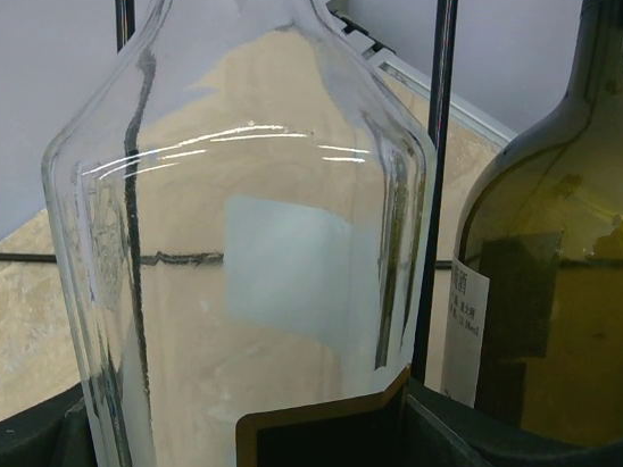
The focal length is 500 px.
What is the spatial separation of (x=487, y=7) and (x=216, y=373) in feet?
1.128

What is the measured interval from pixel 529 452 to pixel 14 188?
30.2cm

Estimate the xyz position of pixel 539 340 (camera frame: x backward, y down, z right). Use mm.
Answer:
(-121, 25, 53)

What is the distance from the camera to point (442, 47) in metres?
0.132

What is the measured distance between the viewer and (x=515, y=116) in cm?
37.3

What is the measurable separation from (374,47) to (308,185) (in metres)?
0.364

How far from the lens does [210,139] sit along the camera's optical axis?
7.0 cm

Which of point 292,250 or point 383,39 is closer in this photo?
point 292,250

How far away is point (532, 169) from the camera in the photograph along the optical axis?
124mm

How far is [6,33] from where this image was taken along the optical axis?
0.226m

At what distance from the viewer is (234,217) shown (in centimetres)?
7.1

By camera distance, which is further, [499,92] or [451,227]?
[499,92]

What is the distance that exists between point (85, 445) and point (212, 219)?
53 mm

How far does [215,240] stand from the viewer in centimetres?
7.1

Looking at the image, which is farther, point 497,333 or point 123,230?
point 497,333

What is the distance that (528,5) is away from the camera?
324 millimetres

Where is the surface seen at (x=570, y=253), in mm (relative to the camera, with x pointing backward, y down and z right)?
(-116, 5, 57)
